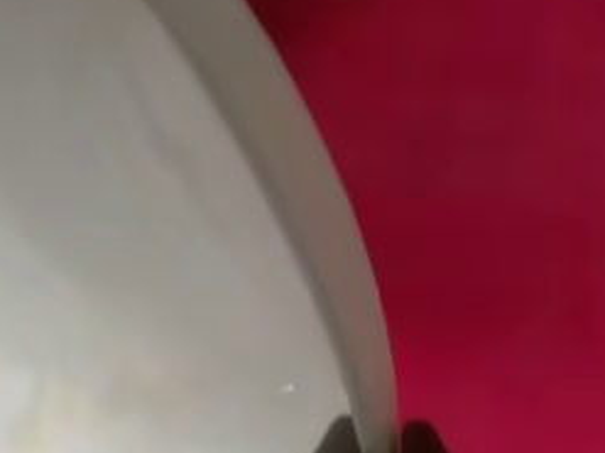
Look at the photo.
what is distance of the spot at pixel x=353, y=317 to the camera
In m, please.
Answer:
0.091 metres
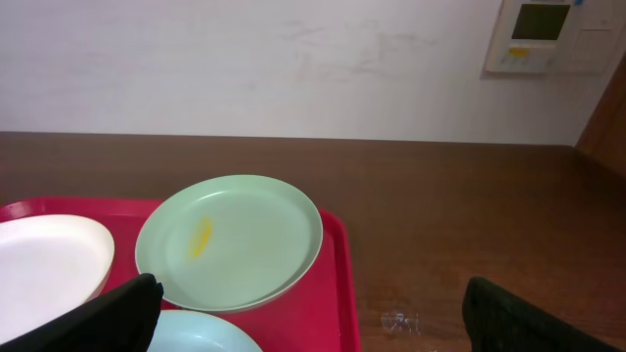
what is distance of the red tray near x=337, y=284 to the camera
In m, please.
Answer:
0.305 metres
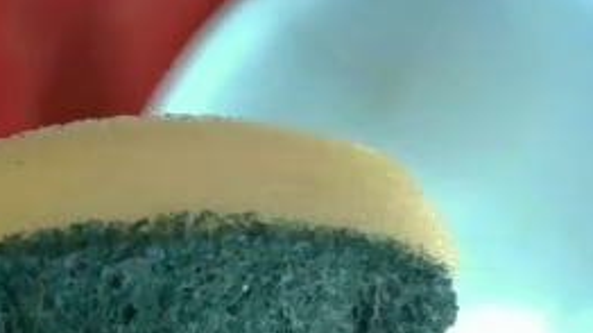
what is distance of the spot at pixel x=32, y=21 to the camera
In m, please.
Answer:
0.161 metres
